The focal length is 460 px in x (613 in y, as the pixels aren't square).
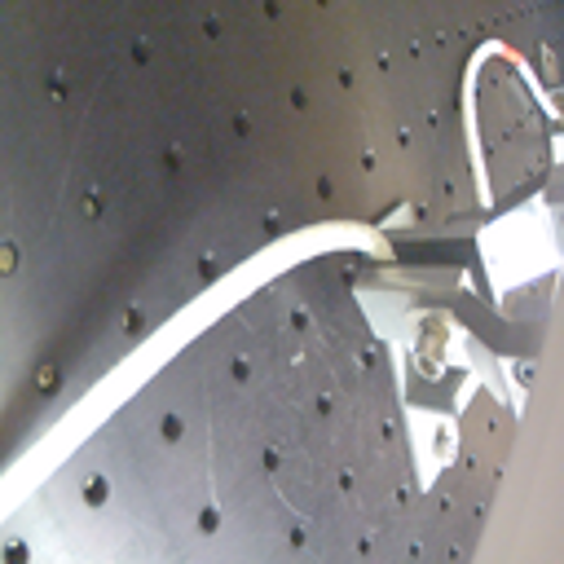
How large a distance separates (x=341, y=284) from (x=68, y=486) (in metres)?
0.10

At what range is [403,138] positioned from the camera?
18.1 centimetres

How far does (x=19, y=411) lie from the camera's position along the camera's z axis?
0.310ft

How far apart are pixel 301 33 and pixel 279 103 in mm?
23

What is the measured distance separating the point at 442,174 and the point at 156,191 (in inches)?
5.16

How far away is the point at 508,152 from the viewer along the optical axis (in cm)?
23.8

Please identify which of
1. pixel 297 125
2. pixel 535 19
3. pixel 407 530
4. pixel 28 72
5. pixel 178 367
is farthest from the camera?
pixel 535 19

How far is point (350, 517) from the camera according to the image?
0.15 metres

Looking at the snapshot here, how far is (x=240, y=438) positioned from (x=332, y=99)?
0.297ft

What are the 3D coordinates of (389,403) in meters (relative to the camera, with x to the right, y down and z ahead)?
(0.042, 0.034, 0.168)

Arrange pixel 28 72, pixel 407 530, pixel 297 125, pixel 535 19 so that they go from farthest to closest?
1. pixel 535 19
2. pixel 407 530
3. pixel 297 125
4. pixel 28 72

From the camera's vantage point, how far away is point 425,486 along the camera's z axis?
0.582 feet

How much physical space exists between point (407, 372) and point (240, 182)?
0.09 m

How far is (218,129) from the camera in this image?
0.13m

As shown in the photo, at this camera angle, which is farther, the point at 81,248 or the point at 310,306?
the point at 310,306

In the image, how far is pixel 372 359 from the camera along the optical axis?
16.4 centimetres

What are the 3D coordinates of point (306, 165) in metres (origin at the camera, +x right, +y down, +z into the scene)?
(0.009, -0.028, 0.147)

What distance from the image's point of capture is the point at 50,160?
0.10m

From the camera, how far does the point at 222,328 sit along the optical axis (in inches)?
5.02

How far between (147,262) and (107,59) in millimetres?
41

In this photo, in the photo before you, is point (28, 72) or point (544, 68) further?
point (544, 68)

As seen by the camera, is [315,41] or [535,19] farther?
[535,19]

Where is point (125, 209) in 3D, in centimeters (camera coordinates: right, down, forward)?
(-3.8, -1.4, 11.2)
